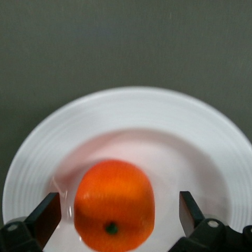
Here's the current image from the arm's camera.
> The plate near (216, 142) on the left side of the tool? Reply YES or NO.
NO
